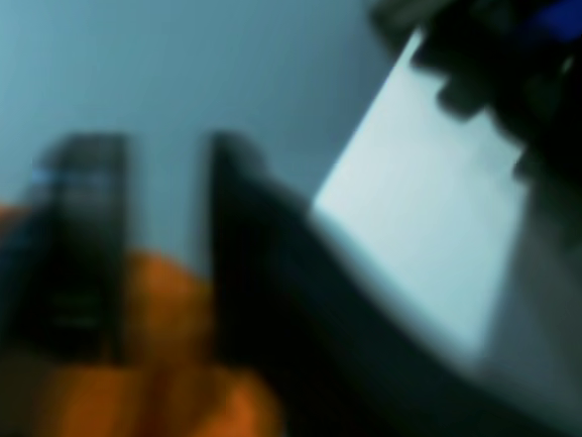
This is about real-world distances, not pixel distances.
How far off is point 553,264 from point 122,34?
0.23 meters

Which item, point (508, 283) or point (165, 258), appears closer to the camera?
point (165, 258)

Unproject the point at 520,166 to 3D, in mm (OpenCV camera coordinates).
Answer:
(110, -26, 307)

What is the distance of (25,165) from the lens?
18.6cm

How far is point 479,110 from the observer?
0.30 metres

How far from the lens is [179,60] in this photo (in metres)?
0.23

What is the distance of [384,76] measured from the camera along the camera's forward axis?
0.907 feet

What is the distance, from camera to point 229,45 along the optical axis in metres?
0.24

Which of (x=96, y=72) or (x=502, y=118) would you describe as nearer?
(x=96, y=72)

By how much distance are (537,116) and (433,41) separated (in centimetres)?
6.4

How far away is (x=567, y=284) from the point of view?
30.7cm

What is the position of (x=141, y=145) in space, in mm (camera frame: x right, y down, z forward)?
(-58, -29, 210)

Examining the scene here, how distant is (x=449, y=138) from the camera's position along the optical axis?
288 millimetres

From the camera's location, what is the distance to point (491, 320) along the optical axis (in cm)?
27.8

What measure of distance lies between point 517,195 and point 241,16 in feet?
0.53

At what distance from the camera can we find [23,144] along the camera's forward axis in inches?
7.36

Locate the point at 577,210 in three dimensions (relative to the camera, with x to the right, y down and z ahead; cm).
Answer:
(14.1, -0.5, 32.0)

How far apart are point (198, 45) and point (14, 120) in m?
0.08

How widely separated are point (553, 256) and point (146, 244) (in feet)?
0.67

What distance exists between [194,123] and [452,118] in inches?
5.27

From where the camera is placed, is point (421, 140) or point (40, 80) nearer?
point (40, 80)
